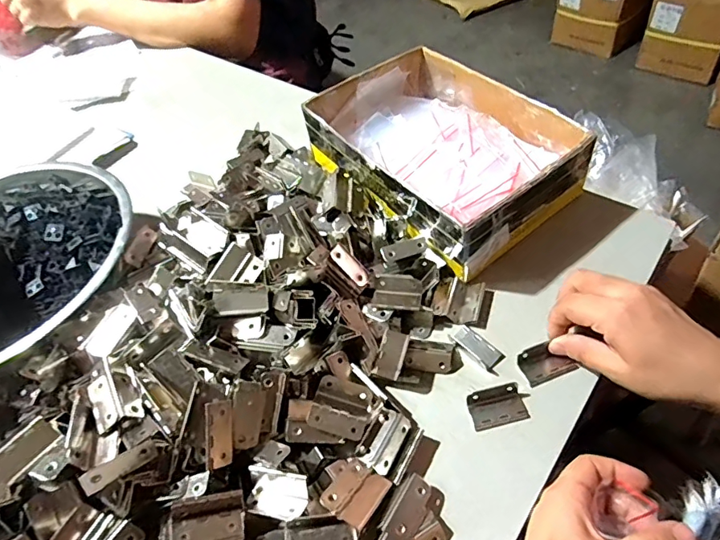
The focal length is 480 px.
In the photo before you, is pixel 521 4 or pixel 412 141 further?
pixel 521 4

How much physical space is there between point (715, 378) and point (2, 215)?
1.945 ft

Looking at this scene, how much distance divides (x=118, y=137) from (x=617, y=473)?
0.66 metres

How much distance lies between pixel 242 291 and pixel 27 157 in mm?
429

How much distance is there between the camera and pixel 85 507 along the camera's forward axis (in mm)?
320

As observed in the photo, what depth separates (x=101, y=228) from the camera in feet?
1.46

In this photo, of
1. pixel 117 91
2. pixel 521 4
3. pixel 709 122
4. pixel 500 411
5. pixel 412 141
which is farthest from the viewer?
pixel 521 4

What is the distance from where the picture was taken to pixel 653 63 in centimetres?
183.5

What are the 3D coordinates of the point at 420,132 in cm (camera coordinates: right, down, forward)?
(6.6, -14.7, 50.7)

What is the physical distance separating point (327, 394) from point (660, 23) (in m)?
2.09

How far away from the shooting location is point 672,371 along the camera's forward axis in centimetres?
29.8

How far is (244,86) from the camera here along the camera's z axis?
688 mm

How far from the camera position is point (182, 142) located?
24.80 inches

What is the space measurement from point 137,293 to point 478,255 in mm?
278

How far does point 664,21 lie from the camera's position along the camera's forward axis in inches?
67.98

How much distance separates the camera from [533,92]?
6.524ft

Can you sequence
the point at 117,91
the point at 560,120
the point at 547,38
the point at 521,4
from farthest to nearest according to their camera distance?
the point at 521,4 → the point at 547,38 → the point at 117,91 → the point at 560,120

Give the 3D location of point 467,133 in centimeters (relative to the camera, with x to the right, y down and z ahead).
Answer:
(11.1, -14.0, 48.4)

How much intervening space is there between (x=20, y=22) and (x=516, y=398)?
0.91 meters

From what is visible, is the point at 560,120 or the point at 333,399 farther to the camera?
the point at 560,120

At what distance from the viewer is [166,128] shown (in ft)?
2.15

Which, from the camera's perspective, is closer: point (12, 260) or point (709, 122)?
point (12, 260)

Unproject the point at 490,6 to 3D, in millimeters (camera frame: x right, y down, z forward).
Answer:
(673, -1350, 2399)
